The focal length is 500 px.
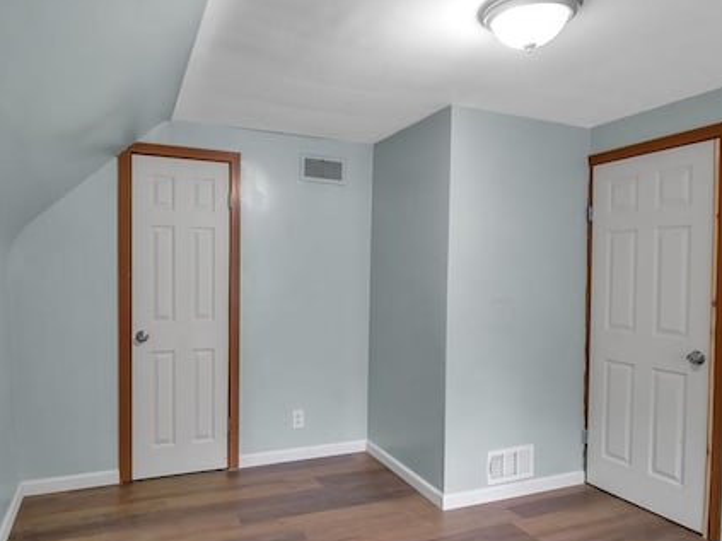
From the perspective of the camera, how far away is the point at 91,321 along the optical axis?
2834 millimetres

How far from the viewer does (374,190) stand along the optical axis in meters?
3.65

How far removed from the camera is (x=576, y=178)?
10.6 feet

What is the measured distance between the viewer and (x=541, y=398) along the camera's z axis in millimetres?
3102

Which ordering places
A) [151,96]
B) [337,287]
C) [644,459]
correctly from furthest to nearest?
[337,287], [644,459], [151,96]

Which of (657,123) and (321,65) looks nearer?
(321,65)

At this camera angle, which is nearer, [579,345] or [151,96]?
[151,96]

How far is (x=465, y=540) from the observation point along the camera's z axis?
2455 mm

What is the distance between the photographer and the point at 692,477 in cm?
264

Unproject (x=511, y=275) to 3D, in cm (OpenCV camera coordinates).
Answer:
(88, 4, 303)

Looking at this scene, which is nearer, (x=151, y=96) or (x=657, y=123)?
(x=151, y=96)

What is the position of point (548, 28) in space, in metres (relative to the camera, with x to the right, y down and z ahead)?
(0.61, -0.80, 1.76)

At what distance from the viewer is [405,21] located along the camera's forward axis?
1897 millimetres

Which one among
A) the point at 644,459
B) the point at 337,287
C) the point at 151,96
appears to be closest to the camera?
the point at 151,96

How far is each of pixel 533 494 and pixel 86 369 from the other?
2.78 metres

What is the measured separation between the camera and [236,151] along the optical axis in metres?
3.24

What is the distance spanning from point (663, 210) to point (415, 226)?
51.9 inches

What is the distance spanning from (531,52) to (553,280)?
1474 mm

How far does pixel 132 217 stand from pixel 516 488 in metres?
2.82

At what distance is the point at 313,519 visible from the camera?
8.48 feet

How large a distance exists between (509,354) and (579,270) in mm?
722

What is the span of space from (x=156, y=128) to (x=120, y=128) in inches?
26.1

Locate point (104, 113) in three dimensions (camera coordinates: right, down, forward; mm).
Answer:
(-1026, -623, 1970)
